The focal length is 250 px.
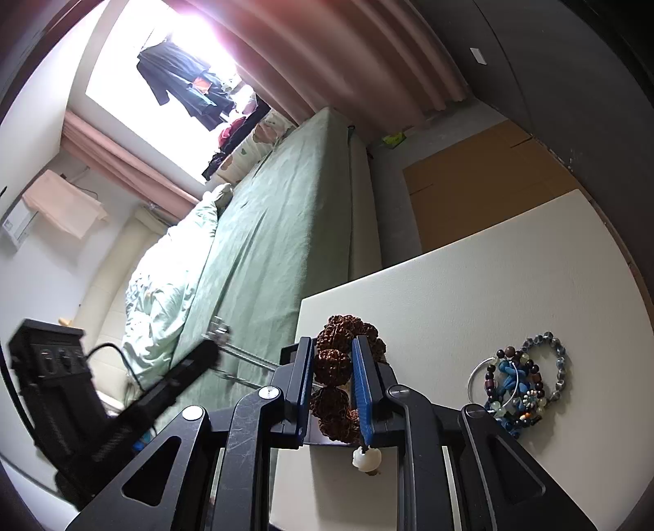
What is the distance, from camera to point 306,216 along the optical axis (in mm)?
604

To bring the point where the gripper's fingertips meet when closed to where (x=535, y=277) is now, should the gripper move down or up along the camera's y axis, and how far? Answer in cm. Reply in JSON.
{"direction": "up", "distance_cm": 4.0}

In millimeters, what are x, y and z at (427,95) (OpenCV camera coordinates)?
(563, -1080, 1092)

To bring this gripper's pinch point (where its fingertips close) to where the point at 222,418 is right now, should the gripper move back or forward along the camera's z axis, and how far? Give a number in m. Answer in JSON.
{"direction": "back", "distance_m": 0.059}

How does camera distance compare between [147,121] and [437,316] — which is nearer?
[437,316]

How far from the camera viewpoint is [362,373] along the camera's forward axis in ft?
0.293

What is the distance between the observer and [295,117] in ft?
4.394

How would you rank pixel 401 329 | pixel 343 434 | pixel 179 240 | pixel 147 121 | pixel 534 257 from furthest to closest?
pixel 147 121
pixel 179 240
pixel 401 329
pixel 534 257
pixel 343 434

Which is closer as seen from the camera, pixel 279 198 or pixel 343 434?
pixel 343 434

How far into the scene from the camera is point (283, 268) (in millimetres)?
533

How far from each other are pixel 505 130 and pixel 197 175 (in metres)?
2.207

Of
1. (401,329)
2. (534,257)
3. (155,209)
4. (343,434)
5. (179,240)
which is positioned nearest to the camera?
(343,434)

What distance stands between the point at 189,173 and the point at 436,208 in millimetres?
1920

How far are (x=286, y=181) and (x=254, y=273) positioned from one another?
0.425m

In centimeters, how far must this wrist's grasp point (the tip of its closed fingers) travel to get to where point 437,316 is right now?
16.2

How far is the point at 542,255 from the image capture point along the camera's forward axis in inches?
7.32

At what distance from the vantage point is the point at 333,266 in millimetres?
576

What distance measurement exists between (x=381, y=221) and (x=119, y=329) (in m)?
2.136

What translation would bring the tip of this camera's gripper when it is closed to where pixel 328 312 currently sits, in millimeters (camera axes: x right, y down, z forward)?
(-3, 9, 234)

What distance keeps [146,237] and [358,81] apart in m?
2.292

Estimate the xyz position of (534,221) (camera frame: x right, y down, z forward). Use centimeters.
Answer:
(22.4, -6.5, 20.5)

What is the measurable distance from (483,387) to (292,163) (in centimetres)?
102.4

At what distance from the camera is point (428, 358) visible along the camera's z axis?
231 millimetres

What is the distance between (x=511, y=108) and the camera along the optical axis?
0.710m

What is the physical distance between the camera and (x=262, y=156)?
5.307ft

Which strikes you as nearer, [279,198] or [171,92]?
[279,198]

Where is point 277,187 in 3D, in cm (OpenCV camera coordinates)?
(-20.3, -35.7, 90.6)
